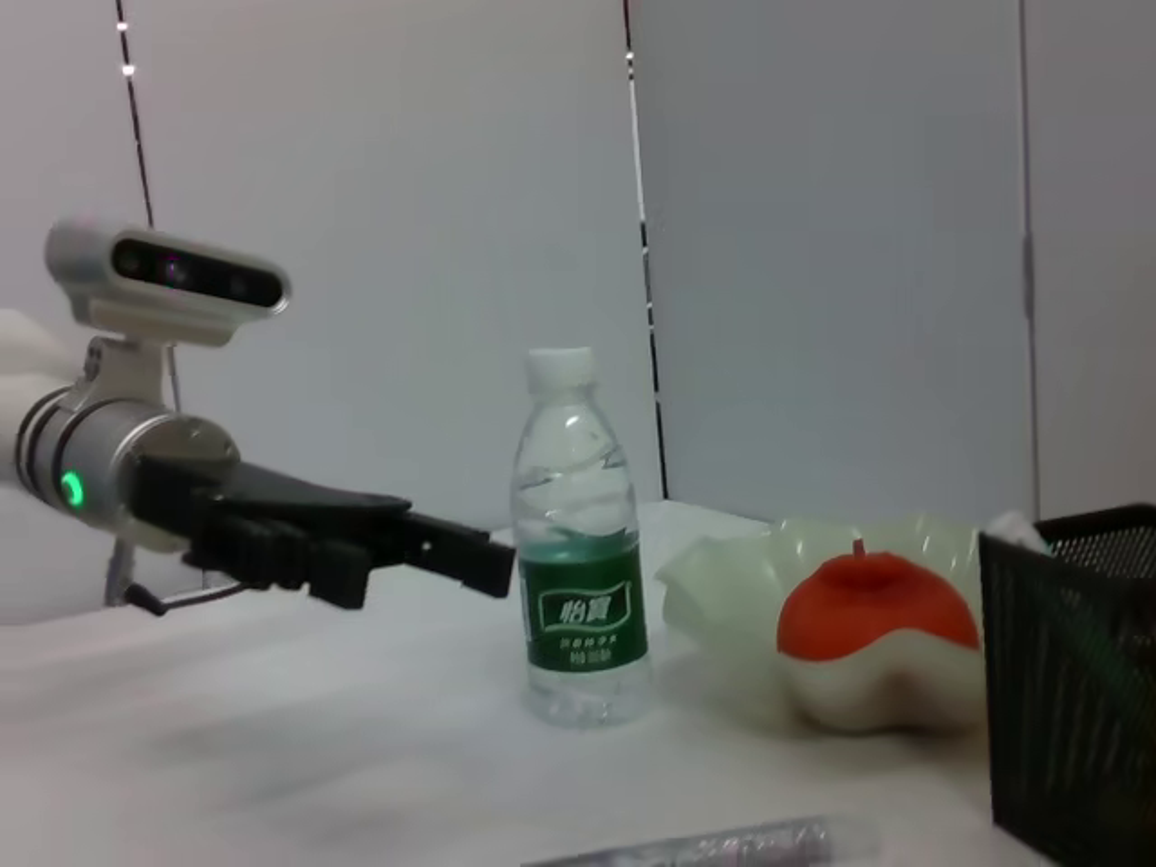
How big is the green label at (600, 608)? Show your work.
Real size ≈ 5.5 cm
Edges: (527, 616), (642, 605)
Size in pixels = sqrt((642 - 527)^2 + (616 - 605)^2) = 116 px
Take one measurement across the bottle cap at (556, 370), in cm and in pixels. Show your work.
Real size ≈ 3.0 cm
Edges: (528, 371), (593, 369)
Size in pixels = sqrt((593 - 528)^2 + (371 - 369)^2) = 65 px
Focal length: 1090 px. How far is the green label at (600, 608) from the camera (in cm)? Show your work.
Depth = focal length * real size / size in pixels = 1090 * 5.5 / 116 = 51.7 cm
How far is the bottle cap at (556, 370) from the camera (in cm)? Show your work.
Depth = focal length * real size / size in pixels = 1090 * 3.0 / 65 = 50.3 cm
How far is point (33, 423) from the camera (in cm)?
44.5
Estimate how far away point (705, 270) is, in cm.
92.0
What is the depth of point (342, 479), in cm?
90.2
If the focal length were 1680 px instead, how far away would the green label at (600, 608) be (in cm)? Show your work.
Depth = focal length * real size / size in pixels = 1680 * 5.5 / 116 = 79.7 cm
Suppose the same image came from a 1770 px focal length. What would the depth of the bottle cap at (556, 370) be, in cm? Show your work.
Depth = focal length * real size / size in pixels = 1770 * 3.0 / 65 = 81.7 cm
